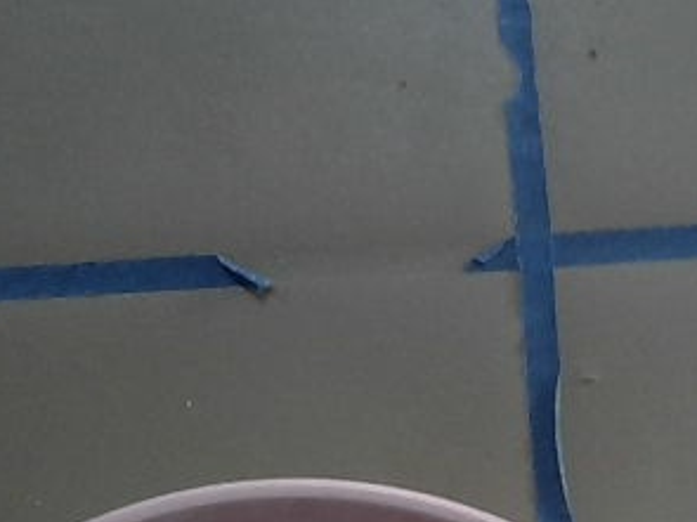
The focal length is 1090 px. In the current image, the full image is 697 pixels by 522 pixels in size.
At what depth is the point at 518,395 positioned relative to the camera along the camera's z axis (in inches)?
12.00

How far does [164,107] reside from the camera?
12.83 inches

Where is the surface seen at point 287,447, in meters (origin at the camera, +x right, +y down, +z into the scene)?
(-0.017, 0.052, 0.302)

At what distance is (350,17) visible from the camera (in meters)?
0.33

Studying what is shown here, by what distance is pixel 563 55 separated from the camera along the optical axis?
328 mm

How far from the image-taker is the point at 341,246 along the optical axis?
0.32 metres

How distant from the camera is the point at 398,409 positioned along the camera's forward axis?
0.30 meters

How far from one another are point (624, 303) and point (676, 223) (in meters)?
0.03

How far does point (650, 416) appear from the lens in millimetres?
303

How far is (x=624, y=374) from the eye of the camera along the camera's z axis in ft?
1.00

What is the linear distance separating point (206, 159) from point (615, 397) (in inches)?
5.32

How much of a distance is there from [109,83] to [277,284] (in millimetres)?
79

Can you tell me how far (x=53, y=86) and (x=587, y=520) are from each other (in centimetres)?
19.9

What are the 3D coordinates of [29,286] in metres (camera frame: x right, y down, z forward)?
(-0.092, 0.008, 0.314)

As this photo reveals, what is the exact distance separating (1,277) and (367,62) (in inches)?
4.87

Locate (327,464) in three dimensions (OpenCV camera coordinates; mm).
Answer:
(-6, 57, 301)

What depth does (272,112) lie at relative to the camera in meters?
0.33
